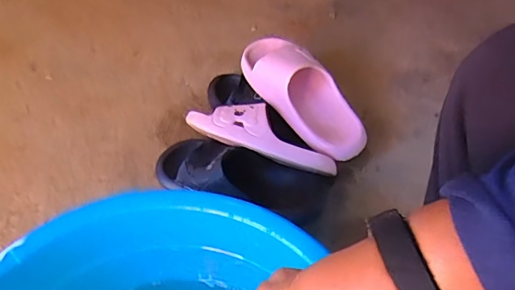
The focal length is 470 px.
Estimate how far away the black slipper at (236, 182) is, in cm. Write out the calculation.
Edge pixels: (159, 156), (325, 202)
Actual size across the view ~ 26.4 cm
Size in the image = sqrt((325 - 159)**2 + (202 - 156)**2) = 172 px
Depth = focal length * actual size / size in the image = 470 * 26.4 / 172 = 72.1 cm
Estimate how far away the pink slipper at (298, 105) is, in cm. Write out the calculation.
Edge pixels: (253, 42), (360, 152)
Actual size across the view ~ 24.0 cm
Size in the image = sqrt((360 - 253)**2 + (152 - 42)**2) = 153 px
Depth = focal length * actual size / size in the image = 470 * 24.0 / 153 = 73.7 cm
